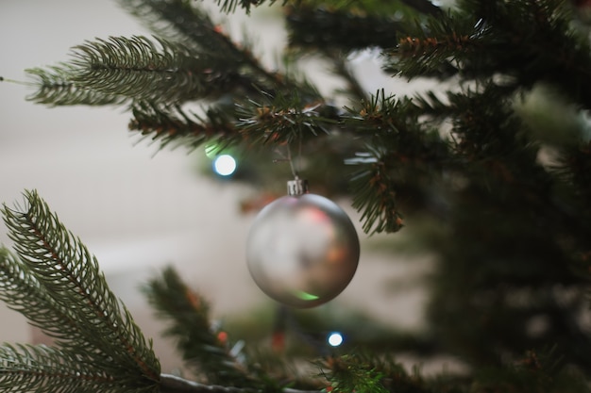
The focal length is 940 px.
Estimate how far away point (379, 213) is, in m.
0.536
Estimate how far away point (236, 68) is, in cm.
59.0
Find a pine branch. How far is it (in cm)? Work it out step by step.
Location: (150, 71)
Edge pixels: (75, 61), (248, 82)
Size in the image = √((248 - 75)² + (82 - 61)²) = 174 px
Actual size ≈ 9.5 cm
Depth = focal length × actual size / size in the image = 940 × 9.5 / 174 = 51.3 cm
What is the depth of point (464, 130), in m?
0.526
